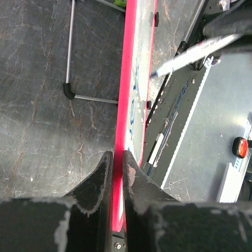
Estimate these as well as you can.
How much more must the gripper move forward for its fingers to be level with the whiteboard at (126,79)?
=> 1.2 inches
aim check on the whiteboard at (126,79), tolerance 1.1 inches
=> No
